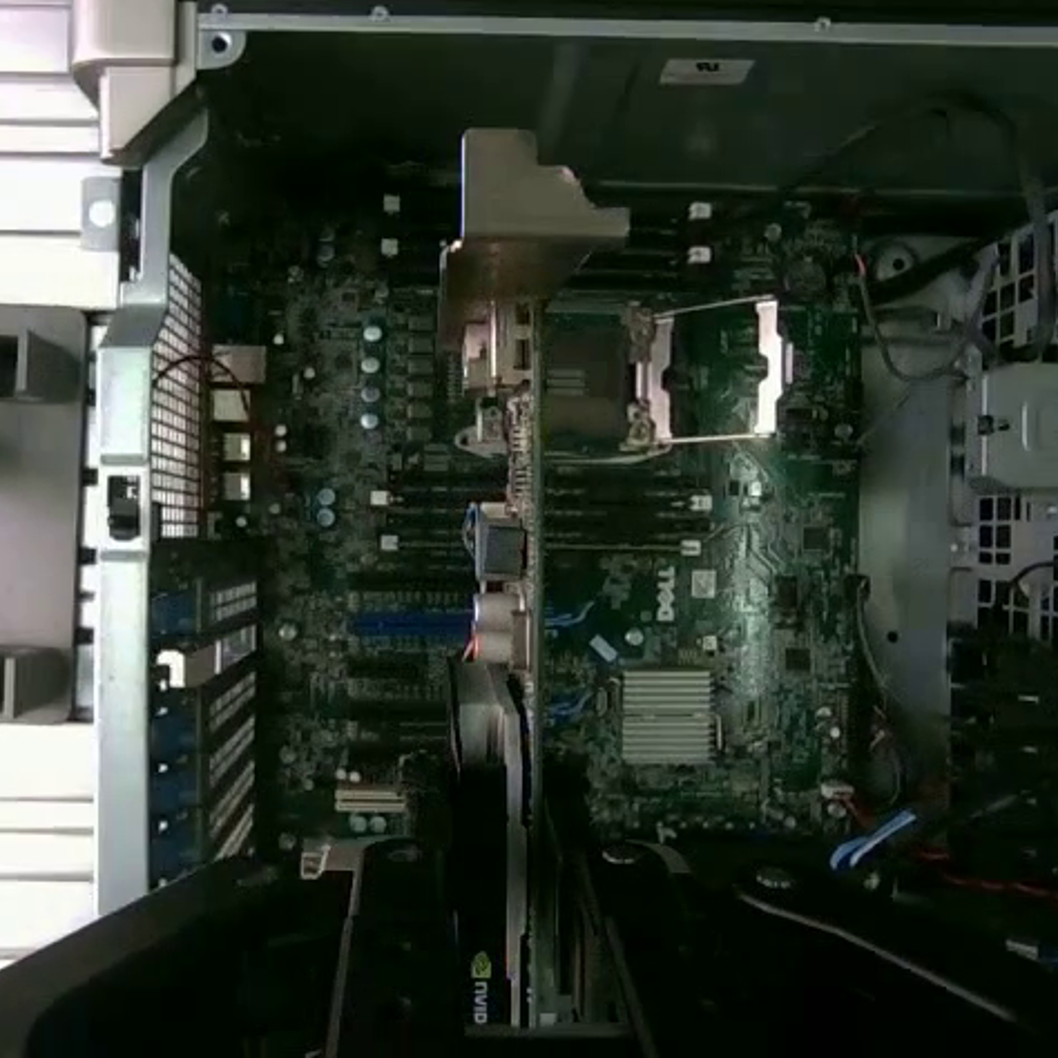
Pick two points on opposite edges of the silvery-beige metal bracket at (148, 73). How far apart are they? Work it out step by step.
Physical size ≈ 4.0 cm
Opposite edges: (72, 73), (195, 73)
Size in the image = 195 - 72 = 123 px
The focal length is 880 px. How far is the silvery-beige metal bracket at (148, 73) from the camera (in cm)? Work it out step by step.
Depth = focal length · physical size / size in the image = 880 · 4.0 / 123 = 28.6 cm
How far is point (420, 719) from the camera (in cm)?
41.8
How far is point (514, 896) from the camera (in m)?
0.131
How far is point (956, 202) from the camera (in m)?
0.422
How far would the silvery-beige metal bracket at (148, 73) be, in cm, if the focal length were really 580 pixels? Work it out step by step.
Depth = focal length · physical size / size in the image = 580 · 4.0 / 123 = 18.9 cm
